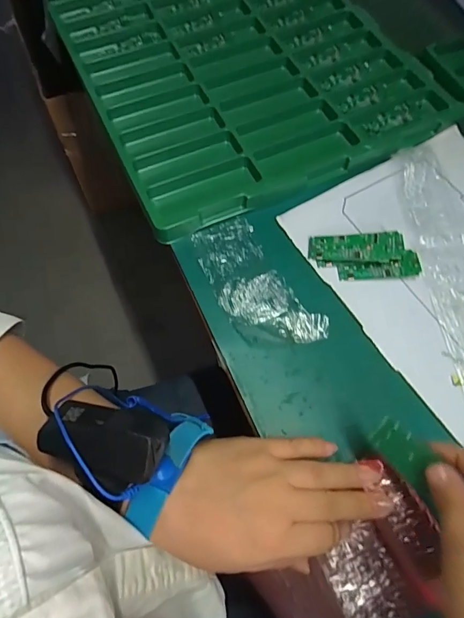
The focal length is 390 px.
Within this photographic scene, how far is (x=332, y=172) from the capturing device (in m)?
0.41

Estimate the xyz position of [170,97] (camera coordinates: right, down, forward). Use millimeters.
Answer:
(-71, -243, 453)

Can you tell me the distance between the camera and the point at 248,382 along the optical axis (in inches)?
12.82

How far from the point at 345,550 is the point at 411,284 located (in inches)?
8.81

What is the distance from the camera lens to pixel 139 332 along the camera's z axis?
1504 millimetres

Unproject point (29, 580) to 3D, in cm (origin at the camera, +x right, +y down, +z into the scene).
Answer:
(-7.5, 10.1, 14.6)

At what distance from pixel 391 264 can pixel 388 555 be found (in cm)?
23.1

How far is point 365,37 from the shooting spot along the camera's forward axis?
1.609 feet

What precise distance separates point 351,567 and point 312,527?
0.193ft

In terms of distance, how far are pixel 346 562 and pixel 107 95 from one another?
51.1cm

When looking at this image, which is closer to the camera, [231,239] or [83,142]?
[231,239]

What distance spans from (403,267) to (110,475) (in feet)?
0.97

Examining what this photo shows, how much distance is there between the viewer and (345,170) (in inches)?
16.11

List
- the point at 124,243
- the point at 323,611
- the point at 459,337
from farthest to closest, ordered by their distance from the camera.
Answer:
1. the point at 124,243
2. the point at 459,337
3. the point at 323,611

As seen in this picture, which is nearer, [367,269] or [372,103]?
[367,269]

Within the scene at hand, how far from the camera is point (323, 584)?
0.881 feet

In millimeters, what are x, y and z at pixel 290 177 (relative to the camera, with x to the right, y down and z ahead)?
(59, -133, 398)

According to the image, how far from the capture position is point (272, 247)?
37.6 cm

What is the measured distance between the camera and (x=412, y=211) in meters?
0.39

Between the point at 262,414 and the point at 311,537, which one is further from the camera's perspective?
the point at 262,414

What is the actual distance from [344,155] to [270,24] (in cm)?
23.3

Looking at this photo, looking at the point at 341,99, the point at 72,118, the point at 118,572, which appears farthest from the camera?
the point at 72,118

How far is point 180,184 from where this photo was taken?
401 mm
